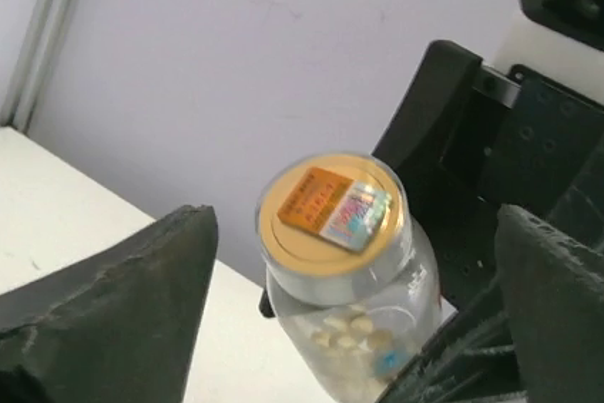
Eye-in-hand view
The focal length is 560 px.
Input: Give the straight-line distance between the bottle and the tool tip. Answer in cm. A rough figure will do. Say it as you would aloud.
Output: Two centimetres
